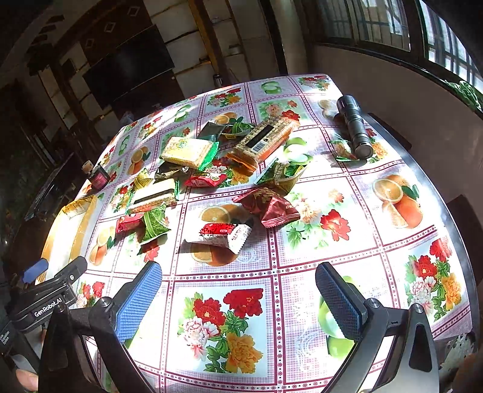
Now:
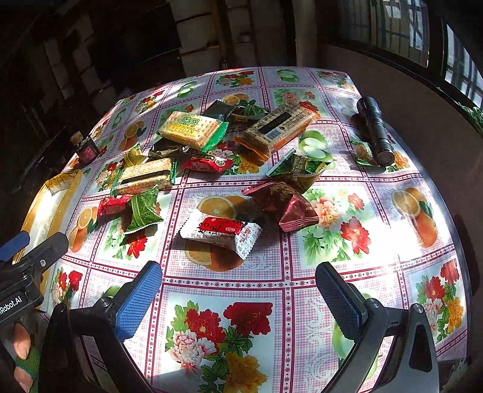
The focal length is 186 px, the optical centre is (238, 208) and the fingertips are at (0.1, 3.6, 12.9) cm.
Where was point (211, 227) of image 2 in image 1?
[209, 231]
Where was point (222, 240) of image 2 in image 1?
[219, 240]
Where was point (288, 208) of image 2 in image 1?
[269, 208]
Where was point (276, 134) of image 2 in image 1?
[260, 146]
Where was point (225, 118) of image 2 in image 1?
[216, 138]
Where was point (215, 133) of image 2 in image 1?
[208, 153]
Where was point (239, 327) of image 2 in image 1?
[236, 311]
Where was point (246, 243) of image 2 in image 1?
[237, 240]
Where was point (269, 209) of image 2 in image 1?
[255, 211]
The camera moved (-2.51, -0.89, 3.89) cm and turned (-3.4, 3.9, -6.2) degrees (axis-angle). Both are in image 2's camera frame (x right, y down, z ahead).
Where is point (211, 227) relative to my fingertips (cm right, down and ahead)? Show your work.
Same point in image 1: (209, 231)
Lens distortion: small
Corrected for the turn = (209, 231) rotated by (3.4, -3.9, 6.2) degrees = (194, 216)
Parallax in x = 194 − 211 = -17 px
Pixels from centre = 194 − 238 = -44 px
Depth = (focal length × move right − pixels from centre × move ahead) ÷ parallax = (186 × (-2.51) − (-44) × 3.89) ÷ (-17) = (-466.86 − (-171.16)) ÷ (-17) = -295.7 ÷ (-17) = 17.4 cm
Right of the camera = (x − centre x) × depth ÷ focal length = (211 − 238) × 17.4 ÷ 186 = -2.5 cm
Down from the camera = (y − centre y) × depth ÷ focal length = (227 − 208) × 17.4 ÷ 186 = 1.8 cm
Offset = (right, down, depth) − fingertips = (-2.5, 1.8, 17.4) − (0.1, 3.6, 12.9) = (-2.6, -1.8, 4.5) cm
Would the fingertips close on that exact spot? no
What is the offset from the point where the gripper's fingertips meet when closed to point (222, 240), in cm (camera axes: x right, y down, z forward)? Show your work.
Same point in image 1: (219, 240)
Lens distortion: too large to triangulate
Estimated depth ≈ 16.9 cm
Right of the camera = (x − centre x) × depth ÷ focal length = (222 − 238) × 16.9 ÷ 186 = -1.5 cm
Down from the camera = (y − centre y) × depth ÷ focal length = (240 − 208) × 16.9 ÷ 186 = 2.9 cm
Offset = (right, down, depth) − fingertips = (-1.5, 2.9, 16.9) − (0.1, 3.6, 12.9) = (-1.6, -0.7, 4.0) cm
Would the fingertips close on that exact spot? no
